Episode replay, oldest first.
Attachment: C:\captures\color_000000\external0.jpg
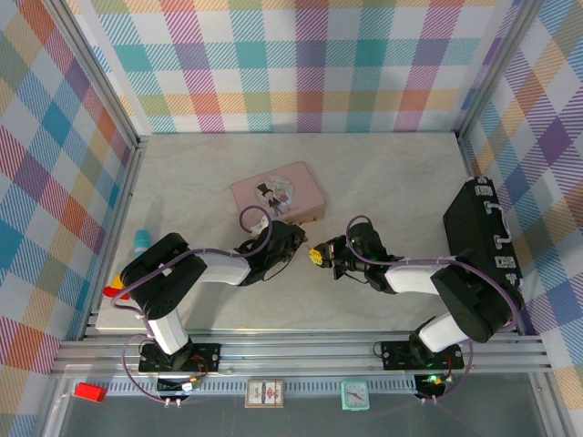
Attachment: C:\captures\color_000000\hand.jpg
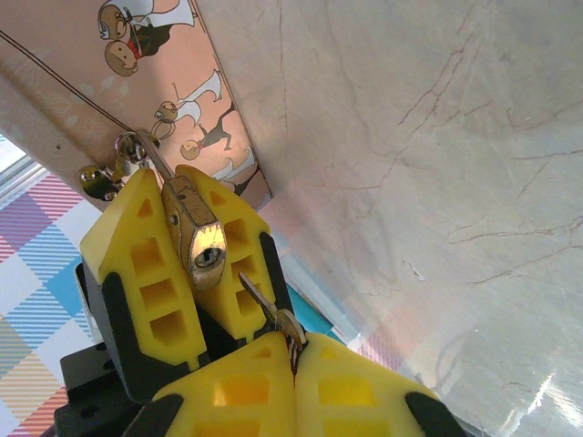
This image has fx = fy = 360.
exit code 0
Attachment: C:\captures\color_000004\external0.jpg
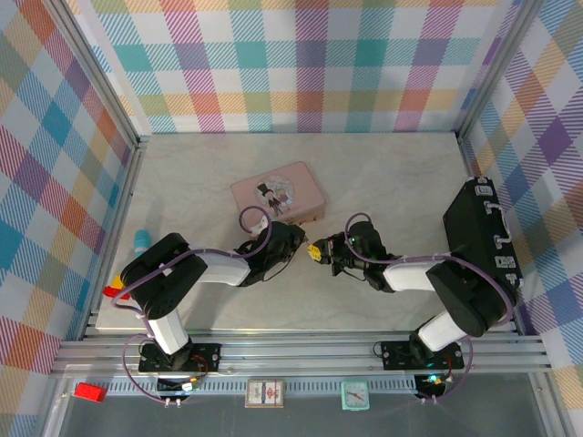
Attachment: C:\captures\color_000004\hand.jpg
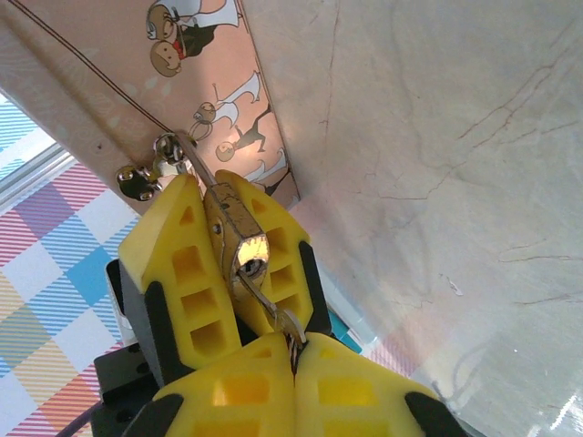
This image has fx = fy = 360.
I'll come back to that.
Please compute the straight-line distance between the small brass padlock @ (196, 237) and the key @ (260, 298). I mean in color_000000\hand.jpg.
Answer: Approx. 36 mm
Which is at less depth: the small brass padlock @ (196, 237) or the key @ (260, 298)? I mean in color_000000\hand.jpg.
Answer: The small brass padlock
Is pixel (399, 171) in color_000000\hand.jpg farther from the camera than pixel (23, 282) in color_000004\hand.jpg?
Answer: No
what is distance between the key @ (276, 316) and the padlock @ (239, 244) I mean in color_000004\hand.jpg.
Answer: Approx. 22 mm
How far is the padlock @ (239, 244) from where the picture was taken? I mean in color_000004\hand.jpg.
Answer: Approx. 100 mm
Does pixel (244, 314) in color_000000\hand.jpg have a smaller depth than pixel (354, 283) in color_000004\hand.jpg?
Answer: Yes
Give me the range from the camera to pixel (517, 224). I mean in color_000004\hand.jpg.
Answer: Approx. 99 mm
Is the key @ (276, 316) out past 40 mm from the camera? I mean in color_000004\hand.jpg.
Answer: Yes
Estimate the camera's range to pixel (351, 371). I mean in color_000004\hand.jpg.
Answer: Approx. 71 mm
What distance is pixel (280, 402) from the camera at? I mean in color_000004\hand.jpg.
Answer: Approx. 61 mm
